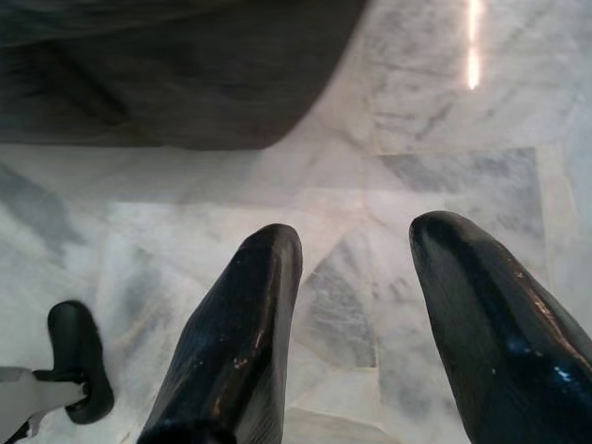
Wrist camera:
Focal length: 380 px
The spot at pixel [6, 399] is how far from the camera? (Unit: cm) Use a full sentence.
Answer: Looking through the camera, the spot at pixel [6, 399] is about 43.9 centimetres away.
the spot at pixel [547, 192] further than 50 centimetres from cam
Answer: yes
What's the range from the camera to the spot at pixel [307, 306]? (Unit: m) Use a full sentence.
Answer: From the lens, the spot at pixel [307, 306] is about 0.643 metres away.
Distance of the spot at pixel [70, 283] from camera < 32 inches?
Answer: yes
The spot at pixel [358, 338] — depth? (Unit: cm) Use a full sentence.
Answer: Along the camera's viewing axis, the spot at pixel [358, 338] is 64.5 centimetres out.
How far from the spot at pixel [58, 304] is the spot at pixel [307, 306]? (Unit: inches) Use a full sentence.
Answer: Taking depth into account, the spot at pixel [307, 306] and the spot at pixel [58, 304] are 16.1 inches apart.
